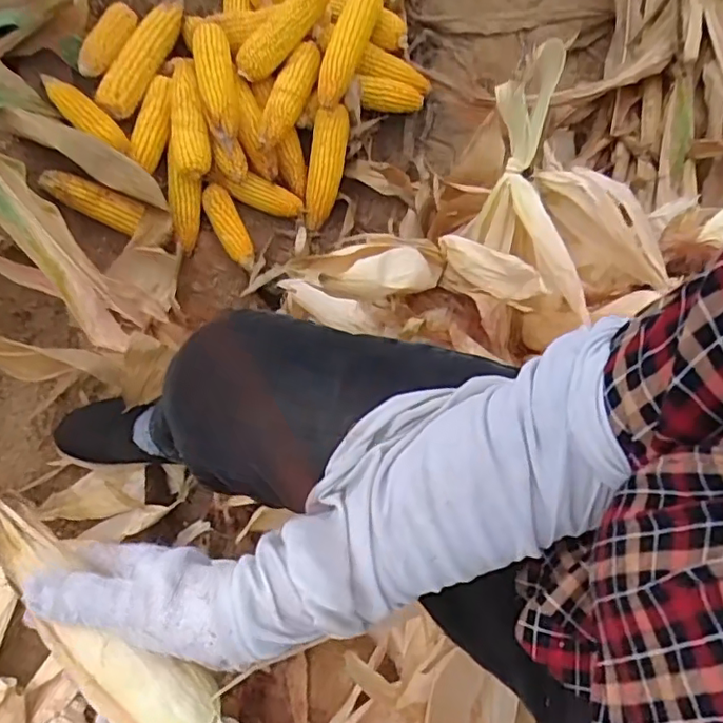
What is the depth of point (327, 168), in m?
0.973
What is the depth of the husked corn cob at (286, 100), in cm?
96.8
